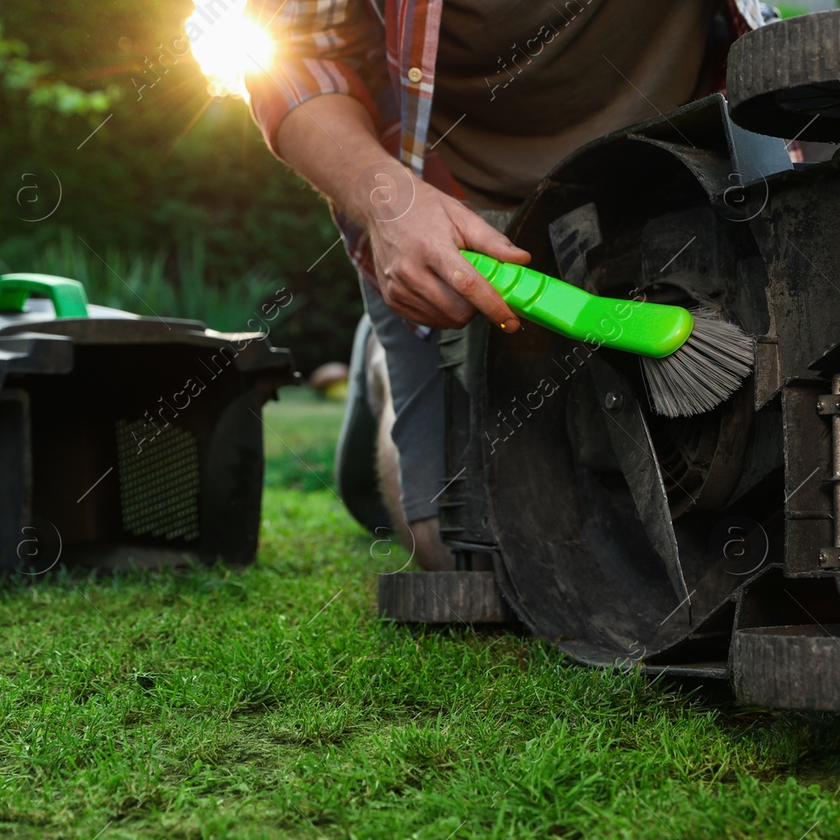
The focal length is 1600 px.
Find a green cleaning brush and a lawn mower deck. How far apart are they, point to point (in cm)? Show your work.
Green cleaning brush: pixel (641, 330), depth: about 96.7 cm
Lawn mower deck: pixel (834, 402), depth: about 87.0 cm
Gap in the image plane: about 10.8 cm
Depth gap = 96.7 - 87.0 = 9.7 cm
Distance = sqrt(gap in the image plane^2 + depth gap^2) = sqrt(10.8^2 + 9.7^2) = 14.5 cm
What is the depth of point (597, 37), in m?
1.225
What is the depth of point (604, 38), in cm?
122.6
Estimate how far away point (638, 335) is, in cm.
96.8
